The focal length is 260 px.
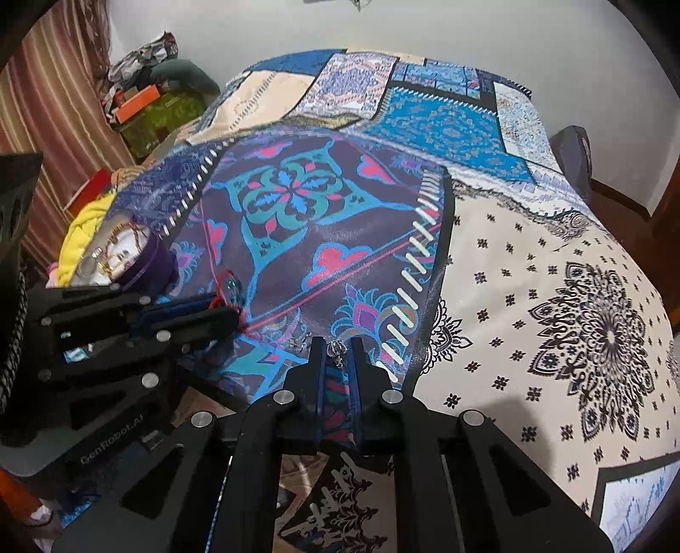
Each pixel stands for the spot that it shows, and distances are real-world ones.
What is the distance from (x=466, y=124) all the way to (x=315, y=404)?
1.590 ft

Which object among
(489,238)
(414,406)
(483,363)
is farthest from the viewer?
(489,238)

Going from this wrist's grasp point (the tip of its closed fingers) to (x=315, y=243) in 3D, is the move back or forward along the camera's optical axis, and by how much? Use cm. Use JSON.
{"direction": "forward", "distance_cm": 2.2}

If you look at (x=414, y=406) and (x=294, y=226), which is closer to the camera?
(x=414, y=406)

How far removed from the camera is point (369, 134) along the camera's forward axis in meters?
0.284

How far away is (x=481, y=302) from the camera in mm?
121

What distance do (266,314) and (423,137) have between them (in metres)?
0.340

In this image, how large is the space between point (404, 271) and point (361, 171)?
3.50 inches

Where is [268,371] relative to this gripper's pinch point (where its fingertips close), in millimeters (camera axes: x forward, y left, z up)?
(0, 34, -11)

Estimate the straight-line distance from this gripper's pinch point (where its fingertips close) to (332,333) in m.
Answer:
0.012

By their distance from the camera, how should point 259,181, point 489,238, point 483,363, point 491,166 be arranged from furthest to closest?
point 491,166, point 259,181, point 489,238, point 483,363

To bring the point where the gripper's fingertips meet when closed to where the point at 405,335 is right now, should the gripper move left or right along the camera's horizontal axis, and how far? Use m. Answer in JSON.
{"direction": "right", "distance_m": 0.037}

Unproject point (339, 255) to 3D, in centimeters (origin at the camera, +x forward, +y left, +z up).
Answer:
(14.7, -0.4, 1.5)

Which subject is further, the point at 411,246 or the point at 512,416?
the point at 411,246

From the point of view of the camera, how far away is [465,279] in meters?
0.129

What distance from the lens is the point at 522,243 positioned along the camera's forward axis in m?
0.133

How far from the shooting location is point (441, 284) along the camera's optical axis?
0.133 meters

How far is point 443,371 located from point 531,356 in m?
0.044

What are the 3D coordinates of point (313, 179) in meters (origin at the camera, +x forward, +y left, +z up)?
(0.177, 0.013, 0.072)

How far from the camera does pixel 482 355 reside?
0.352ft

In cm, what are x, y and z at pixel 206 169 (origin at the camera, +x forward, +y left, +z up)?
(21.3, 12.0, 10.7)

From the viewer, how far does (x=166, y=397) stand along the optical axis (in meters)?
0.077

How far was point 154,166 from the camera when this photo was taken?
0.258 metres

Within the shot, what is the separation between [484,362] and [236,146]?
0.259 metres

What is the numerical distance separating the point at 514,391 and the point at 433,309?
62 mm

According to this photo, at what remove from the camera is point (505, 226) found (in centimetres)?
13.7

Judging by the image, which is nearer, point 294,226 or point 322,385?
point 322,385
